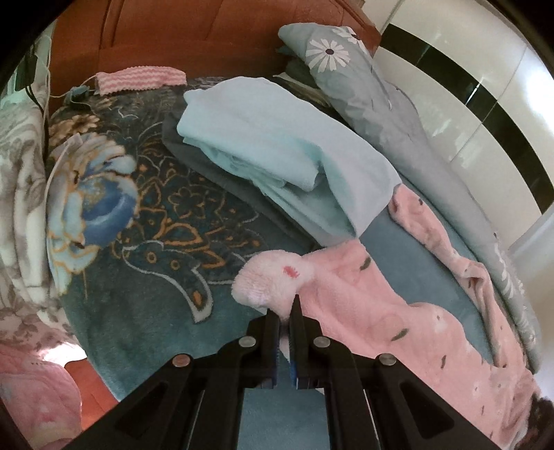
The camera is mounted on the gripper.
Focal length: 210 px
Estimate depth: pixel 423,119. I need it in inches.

Estimated at 41.7 inches.

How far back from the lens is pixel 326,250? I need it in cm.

The camera is 18.5 centimeters from pixel 326,250.

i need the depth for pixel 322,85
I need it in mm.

It's roughly 469 millimeters from the lens.

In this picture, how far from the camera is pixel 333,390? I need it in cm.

Close to 5.2 centimeters.

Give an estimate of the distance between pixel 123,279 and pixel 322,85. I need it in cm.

Roughly 62.9 centimeters.

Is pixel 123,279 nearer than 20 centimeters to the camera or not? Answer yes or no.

yes

